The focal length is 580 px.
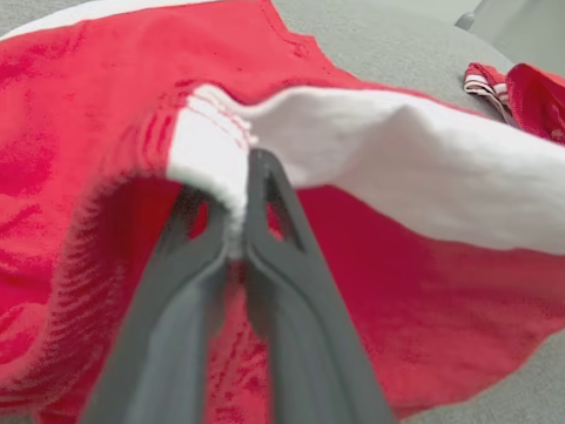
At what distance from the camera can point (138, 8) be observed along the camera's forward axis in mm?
312

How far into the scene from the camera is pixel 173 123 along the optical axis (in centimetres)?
8.7

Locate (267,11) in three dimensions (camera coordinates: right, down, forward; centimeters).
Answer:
(-1.0, -14.0, 38.6)

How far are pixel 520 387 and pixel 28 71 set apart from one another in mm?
258

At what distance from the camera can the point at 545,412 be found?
0.920 ft

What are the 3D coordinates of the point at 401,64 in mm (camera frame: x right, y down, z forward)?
(96, -121, 467)

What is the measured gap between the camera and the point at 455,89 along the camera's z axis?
47.3cm

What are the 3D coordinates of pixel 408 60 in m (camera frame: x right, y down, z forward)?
(0.104, -0.127, 0.478)

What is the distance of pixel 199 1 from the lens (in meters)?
0.353

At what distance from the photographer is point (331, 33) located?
44.7cm

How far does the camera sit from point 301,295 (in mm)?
73

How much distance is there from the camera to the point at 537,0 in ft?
9.580

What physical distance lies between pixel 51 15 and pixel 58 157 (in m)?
0.092

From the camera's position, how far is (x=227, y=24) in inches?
13.68
